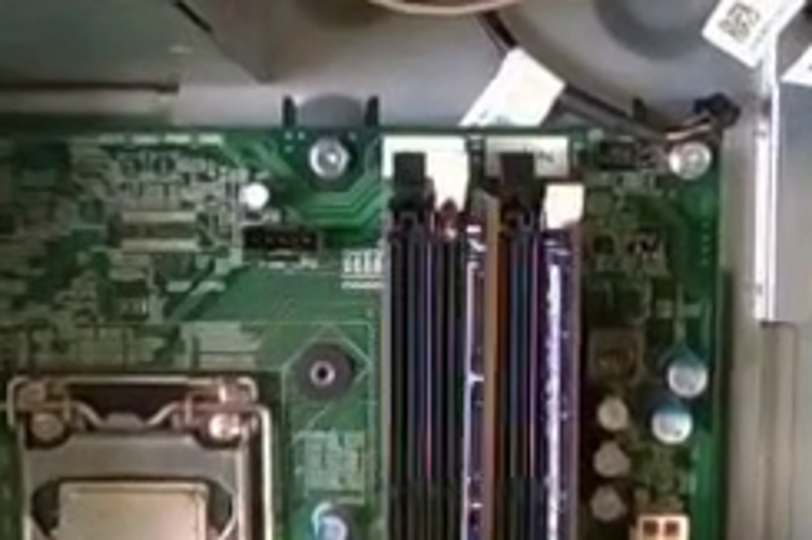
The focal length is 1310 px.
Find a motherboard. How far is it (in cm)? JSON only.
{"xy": [64, 438], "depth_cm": 26.4}
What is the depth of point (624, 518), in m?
0.263
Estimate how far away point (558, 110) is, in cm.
26.6
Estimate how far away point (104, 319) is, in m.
0.265
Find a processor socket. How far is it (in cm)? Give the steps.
Location: (147, 465)
Edges: (24, 538), (263, 538)
Apparent span = 263 − 24 = 239 px
True span ≈ 4.8 cm
Depth = focal length × true span / apparent span = 1310 × 4.8 / 239 = 26.3 cm
